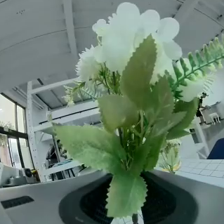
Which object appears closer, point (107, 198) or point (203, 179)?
point (107, 198)

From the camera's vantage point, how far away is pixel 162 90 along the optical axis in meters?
0.091

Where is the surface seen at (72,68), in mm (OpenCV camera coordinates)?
(-804, -865, 2036)

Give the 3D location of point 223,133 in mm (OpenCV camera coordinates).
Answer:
(3094, 593, 1952)

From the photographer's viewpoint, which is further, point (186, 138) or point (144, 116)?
point (186, 138)

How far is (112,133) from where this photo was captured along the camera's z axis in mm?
98

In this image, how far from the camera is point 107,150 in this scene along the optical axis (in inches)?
3.78

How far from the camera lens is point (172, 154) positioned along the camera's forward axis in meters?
0.346

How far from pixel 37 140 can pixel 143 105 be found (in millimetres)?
6623

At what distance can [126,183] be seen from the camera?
0.091 metres

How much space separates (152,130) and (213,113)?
16.811 feet

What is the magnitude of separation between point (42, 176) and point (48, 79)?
217.9 centimetres

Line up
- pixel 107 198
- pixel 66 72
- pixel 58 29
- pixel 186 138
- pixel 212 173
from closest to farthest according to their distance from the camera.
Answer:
pixel 107 198, pixel 212 173, pixel 58 29, pixel 186 138, pixel 66 72

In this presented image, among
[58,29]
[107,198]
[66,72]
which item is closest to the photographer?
[107,198]

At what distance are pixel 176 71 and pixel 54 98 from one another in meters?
1.560

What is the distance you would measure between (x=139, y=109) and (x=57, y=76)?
2.661m

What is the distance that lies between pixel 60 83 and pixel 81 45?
115.9cm

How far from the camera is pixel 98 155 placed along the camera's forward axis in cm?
9.4

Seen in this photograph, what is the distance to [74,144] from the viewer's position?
0.296 feet

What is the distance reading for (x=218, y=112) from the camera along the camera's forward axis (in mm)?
3057

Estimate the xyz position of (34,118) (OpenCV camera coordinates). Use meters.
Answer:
(-5.118, 0.432, 6.414)

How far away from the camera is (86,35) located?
1.669 metres

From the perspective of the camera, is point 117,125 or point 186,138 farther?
point 186,138
